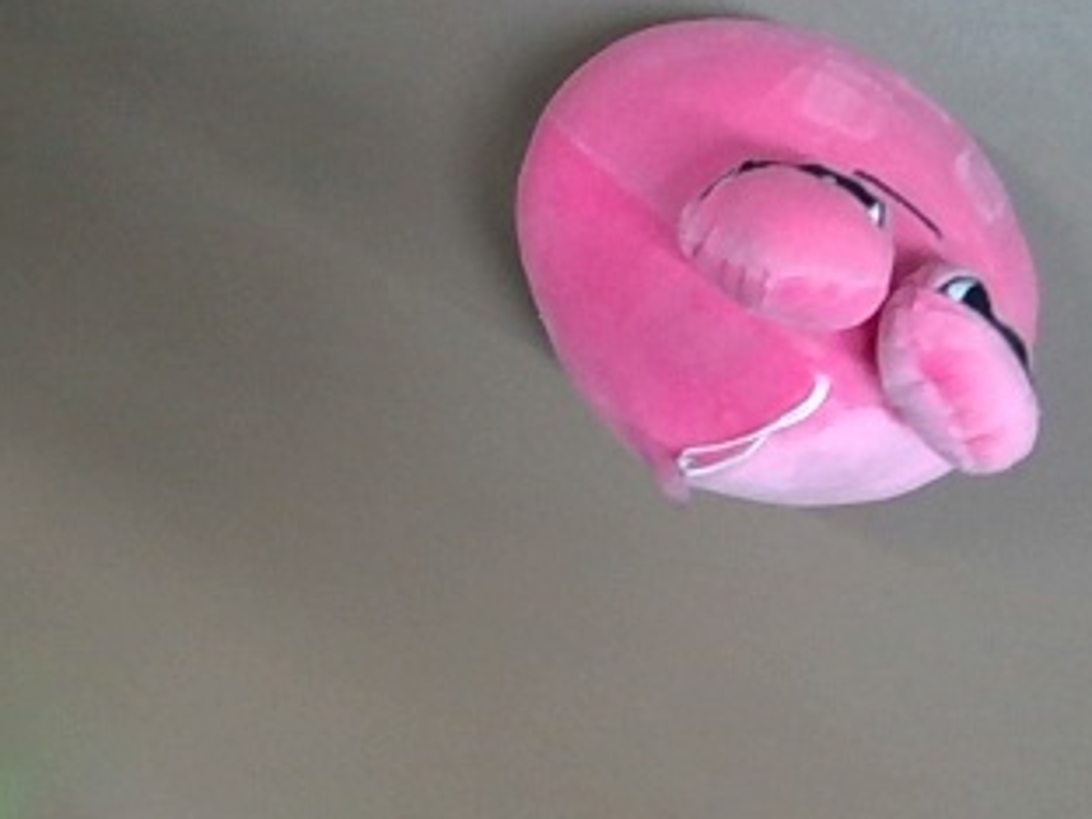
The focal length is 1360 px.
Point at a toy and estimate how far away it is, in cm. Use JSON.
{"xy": [775, 257], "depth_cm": 34.1}
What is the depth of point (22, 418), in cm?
61.4
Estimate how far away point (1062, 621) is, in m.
0.567
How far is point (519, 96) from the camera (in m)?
0.534
